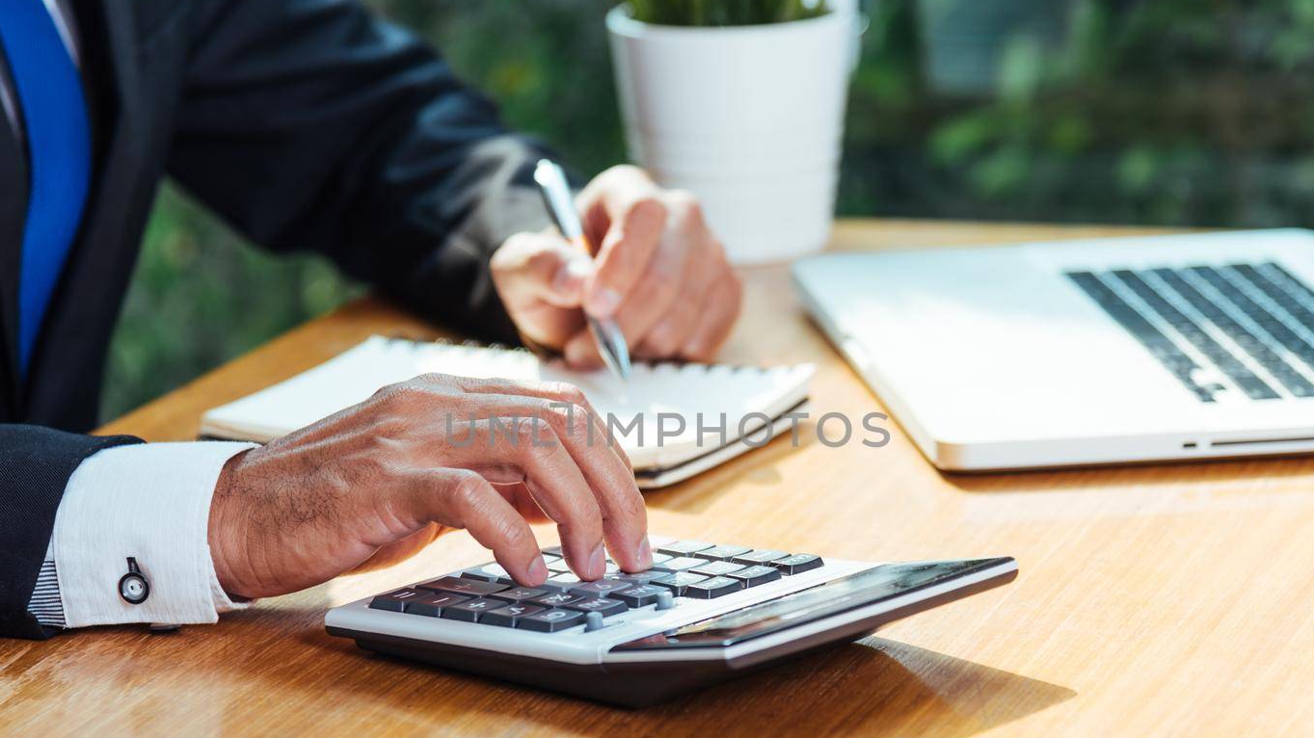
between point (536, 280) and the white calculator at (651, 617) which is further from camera Point (536, 280).
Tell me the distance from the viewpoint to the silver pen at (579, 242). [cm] 102.4 cm.
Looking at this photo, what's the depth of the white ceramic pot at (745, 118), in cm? 115.5 cm.
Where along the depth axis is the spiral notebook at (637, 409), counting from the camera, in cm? 92.6 cm.
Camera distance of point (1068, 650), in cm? 75.6 cm.
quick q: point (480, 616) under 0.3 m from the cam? No.
